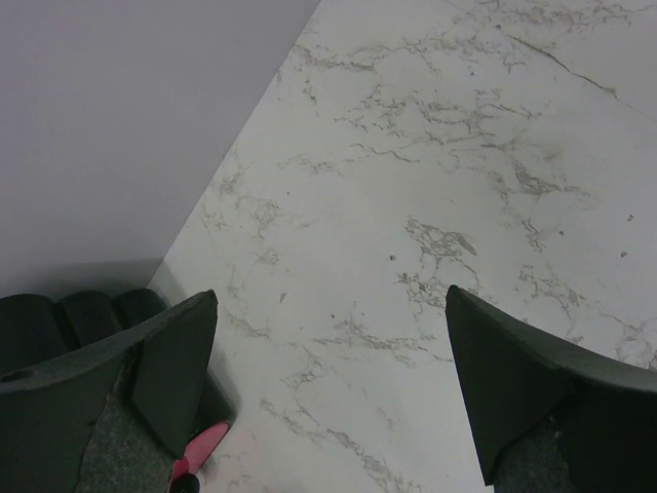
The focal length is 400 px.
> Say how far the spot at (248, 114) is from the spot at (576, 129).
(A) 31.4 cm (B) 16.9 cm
A
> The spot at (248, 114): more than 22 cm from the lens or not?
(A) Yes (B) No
A
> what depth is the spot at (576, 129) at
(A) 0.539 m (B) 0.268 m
B
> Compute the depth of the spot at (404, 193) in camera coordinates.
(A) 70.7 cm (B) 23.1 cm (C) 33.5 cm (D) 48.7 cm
C
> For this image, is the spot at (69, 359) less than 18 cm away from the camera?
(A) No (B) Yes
B
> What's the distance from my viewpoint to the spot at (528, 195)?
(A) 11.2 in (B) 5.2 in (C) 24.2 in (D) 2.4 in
A
